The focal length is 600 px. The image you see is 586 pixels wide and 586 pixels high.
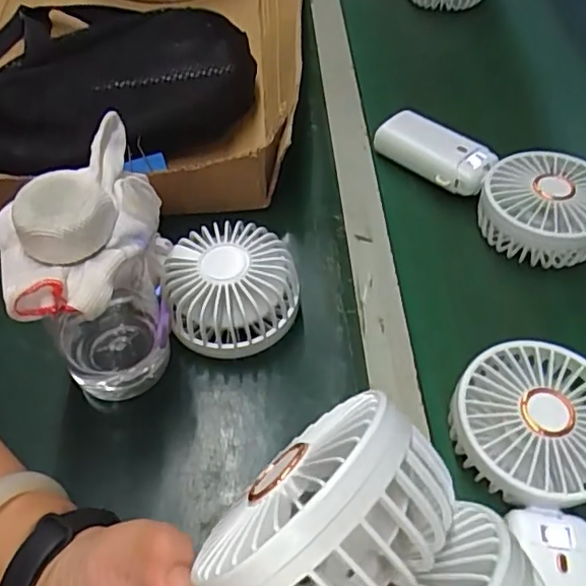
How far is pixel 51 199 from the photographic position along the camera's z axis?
0.842 ft

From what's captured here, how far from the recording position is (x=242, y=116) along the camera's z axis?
490mm

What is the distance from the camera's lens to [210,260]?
1.234 feet

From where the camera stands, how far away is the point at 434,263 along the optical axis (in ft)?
1.70

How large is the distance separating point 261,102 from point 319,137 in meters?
0.06

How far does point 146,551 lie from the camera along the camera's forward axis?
0.695ft

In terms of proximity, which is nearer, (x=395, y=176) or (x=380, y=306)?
(x=380, y=306)

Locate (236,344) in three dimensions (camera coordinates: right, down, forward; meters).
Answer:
(-0.035, 0.032, 0.368)

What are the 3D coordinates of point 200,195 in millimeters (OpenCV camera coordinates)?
(-68, -72, 437)

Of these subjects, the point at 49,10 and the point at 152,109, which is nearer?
the point at 152,109

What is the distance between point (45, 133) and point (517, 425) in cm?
37.7

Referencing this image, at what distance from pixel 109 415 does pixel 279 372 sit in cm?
10.9

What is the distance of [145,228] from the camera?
281 millimetres

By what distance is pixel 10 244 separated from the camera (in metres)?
0.27

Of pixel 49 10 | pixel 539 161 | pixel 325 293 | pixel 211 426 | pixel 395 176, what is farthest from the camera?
pixel 49 10

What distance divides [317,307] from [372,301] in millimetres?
41

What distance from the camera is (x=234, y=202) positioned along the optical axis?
448 millimetres

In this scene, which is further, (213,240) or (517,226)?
(517,226)

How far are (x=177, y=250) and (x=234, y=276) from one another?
1.84 inches

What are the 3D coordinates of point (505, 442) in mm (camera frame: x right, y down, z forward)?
(111, 79, 333)

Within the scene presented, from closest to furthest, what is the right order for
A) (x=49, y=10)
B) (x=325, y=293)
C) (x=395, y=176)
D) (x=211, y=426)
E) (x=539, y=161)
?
1. (x=211, y=426)
2. (x=325, y=293)
3. (x=539, y=161)
4. (x=395, y=176)
5. (x=49, y=10)

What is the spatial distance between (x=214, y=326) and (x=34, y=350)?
12.6cm

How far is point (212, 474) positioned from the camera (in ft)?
1.12
